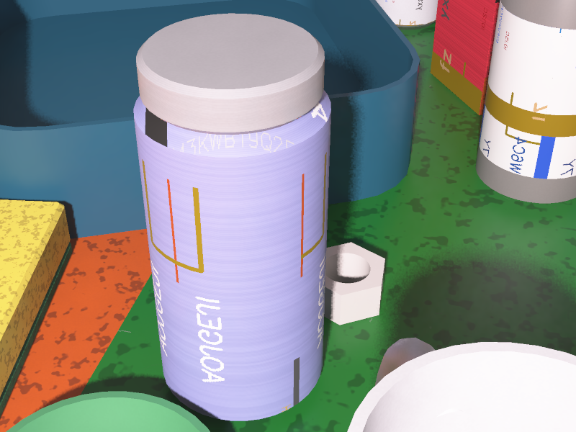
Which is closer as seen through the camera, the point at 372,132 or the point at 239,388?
the point at 239,388

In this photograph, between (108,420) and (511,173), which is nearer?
(108,420)

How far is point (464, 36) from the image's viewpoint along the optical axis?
521 millimetres

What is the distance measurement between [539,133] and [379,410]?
0.886 ft

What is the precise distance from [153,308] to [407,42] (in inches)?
7.77

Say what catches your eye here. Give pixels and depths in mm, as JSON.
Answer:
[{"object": "jar", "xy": [236, 209], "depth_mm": 270}]

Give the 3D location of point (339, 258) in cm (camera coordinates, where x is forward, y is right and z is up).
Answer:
(39.1, 2.3, -1.9)

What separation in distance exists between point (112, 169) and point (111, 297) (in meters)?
0.060

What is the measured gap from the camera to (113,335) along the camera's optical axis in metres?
0.372

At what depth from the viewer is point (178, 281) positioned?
0.965 feet

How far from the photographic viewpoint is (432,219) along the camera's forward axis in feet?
1.440

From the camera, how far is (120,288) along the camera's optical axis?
0.397 metres

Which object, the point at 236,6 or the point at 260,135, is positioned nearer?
the point at 260,135

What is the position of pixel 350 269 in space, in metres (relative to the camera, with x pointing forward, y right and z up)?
(0.395, 0.028, -0.024)

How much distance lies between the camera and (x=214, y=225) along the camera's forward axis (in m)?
0.274

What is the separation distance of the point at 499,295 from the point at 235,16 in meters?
0.181

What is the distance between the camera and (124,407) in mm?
320

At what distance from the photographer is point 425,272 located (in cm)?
40.6
